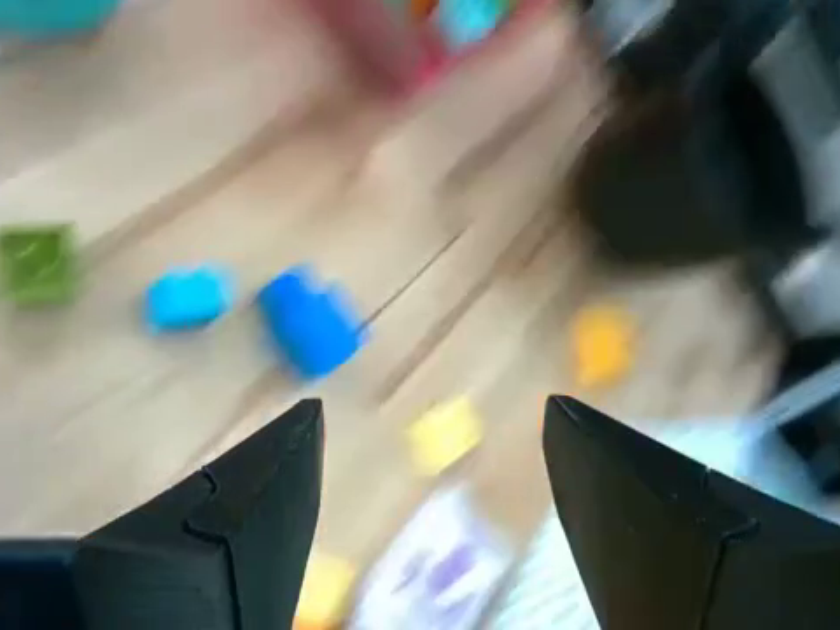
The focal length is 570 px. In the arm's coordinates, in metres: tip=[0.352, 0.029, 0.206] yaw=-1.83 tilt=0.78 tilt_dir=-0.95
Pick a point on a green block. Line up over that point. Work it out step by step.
Green block: pixel (34, 263)
Spot straight below the gripper: (181, 439)
Error right in the image ~ -0.075 m
Error up in the image ~ 0.075 m
Image right, in the arm's axes = (cos(yaw), sin(yaw)) = (cos(-1.83), sin(-1.83)) = (-0.256, -0.967)
Image up, in the arm's axes = (-sin(yaw), cos(yaw)) = (0.967, -0.256)
Move = error right * image right + error up * image up = -0.075 * (-0.256, -0.967) + 0.075 * (0.967, -0.256) = (0.092, 0.053) m
Goal = tip + move = (0.352, 0.029) + (0.092, 0.053) = (0.444, 0.082) m
Distance to move = sqrt(0.092**2 + 0.053**2) = 0.106 m
Lined up before moving (within 0.02 m)? 0.106 >= 0.02, so no
